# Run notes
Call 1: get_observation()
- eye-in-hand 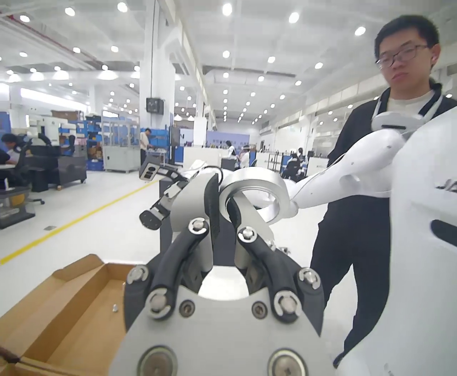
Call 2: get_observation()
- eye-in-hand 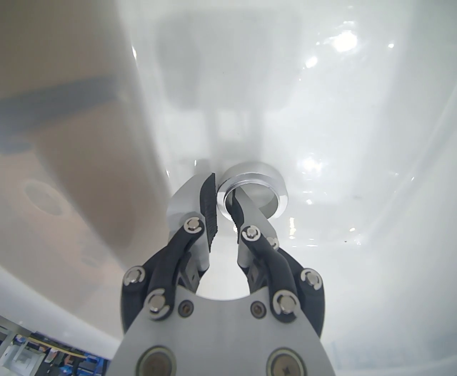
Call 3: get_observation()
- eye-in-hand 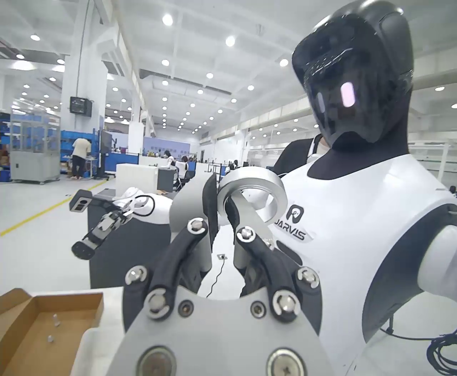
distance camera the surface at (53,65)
Roughly 469 centimeters.
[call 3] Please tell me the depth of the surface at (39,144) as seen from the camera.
Around 420 centimeters.
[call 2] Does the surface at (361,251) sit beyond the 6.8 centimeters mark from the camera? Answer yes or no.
Yes.
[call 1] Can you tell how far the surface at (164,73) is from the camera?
Looks like 498 centimeters.
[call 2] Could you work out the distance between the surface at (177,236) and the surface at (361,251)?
That's roughly 18 centimeters.
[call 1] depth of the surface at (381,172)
Maybe 34 centimeters.
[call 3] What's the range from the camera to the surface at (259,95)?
Roughly 684 centimeters.
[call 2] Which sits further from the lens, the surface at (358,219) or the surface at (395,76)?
The surface at (358,219), I'd say.
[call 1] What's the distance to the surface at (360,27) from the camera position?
385 centimeters from the camera.
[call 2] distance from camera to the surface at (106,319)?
Roughly 8 centimeters.
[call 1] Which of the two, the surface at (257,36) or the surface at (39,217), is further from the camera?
I'd go with the surface at (257,36).
